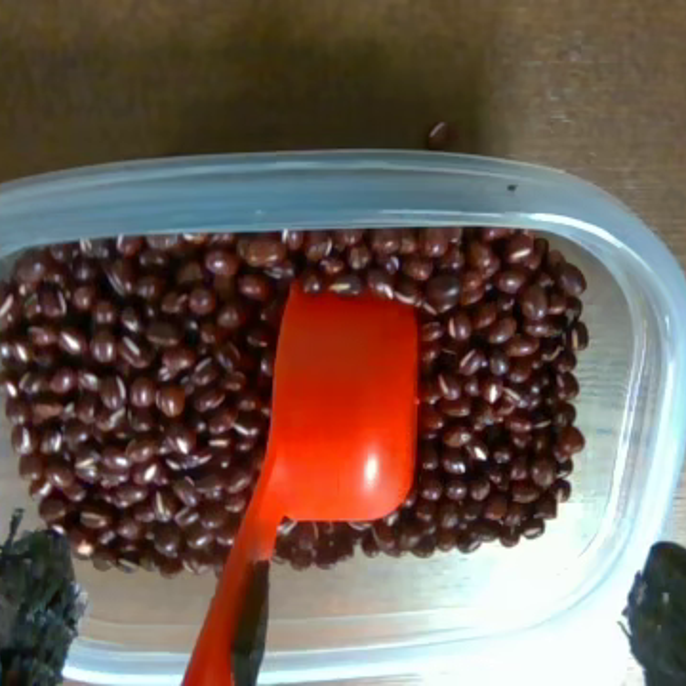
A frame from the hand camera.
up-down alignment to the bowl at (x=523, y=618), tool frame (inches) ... down: 2.2
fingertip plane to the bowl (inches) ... 1.5
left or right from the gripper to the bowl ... right
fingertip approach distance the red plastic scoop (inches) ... 1.4
